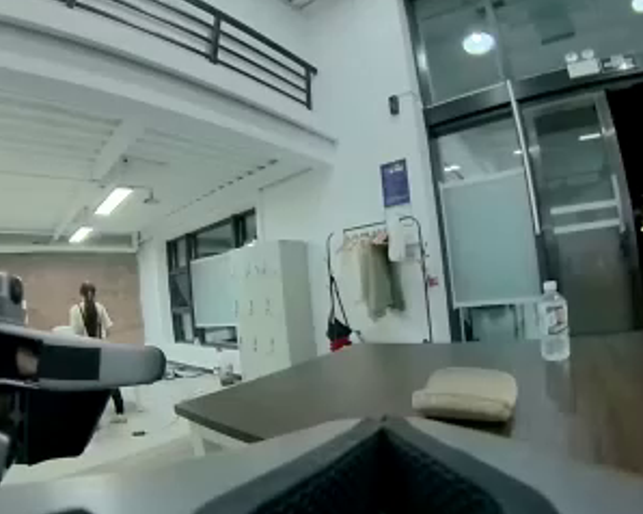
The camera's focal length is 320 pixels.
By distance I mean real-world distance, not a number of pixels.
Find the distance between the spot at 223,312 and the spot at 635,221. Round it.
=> 582 centimeters
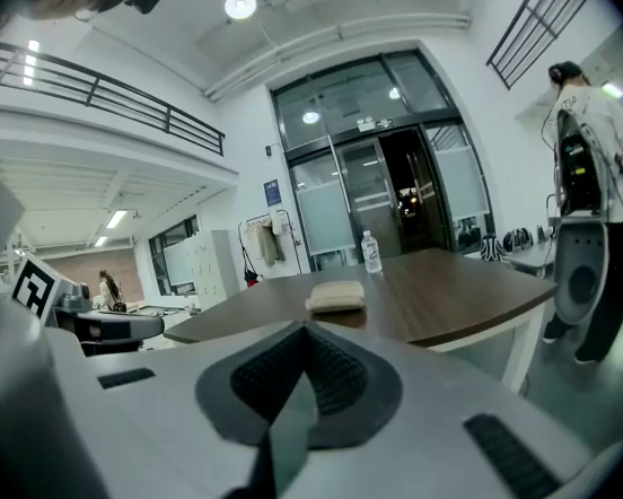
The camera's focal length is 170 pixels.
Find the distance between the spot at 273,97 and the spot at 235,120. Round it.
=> 105 centimeters
